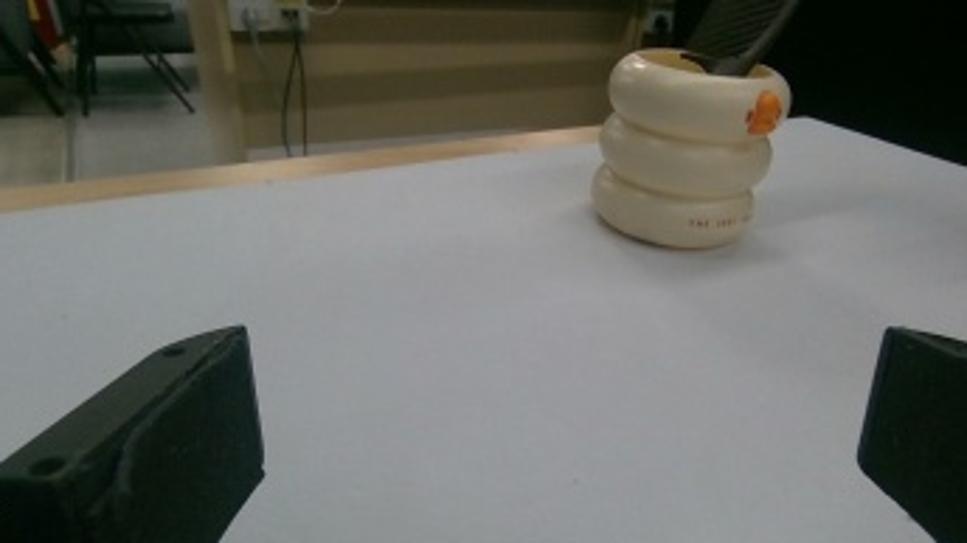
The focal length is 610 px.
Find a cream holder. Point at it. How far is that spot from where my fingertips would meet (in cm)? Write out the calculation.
Where the fingertips would meet: pixel (549, 349), depth ≈ 11.2 cm
Cream holder: pixel (681, 142), depth ≈ 33.8 cm
Ahead = object depth - fingertip depth = 33.8 - 11.2 = 22.6 cm
Right of the fingertips ≈ 9.4 cm
Down from the fingertips ≈ -11.1 cm
Distance = √(ahead² + right² + down²) = √(22.6² + 9.4² + (-11.1)²) = 26.9 cm
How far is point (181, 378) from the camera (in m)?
0.073
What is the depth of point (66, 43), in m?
3.141
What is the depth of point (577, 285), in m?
0.327
